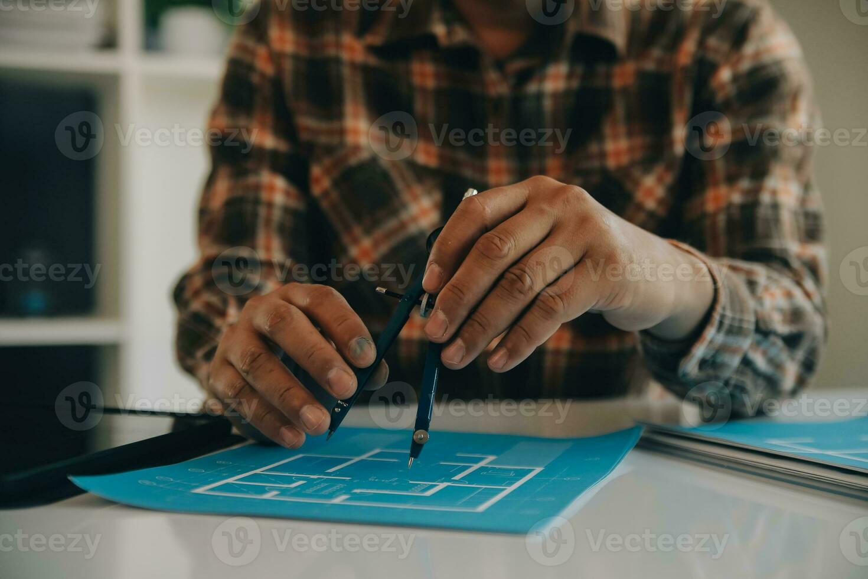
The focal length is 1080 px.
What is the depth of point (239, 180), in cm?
94.6
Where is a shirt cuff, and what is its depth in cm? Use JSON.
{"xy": [711, 338], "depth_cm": 72.6}
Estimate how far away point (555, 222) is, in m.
0.593
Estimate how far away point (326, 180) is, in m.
0.970
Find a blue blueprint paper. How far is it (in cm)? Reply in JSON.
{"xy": [384, 479], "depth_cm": 54.6}
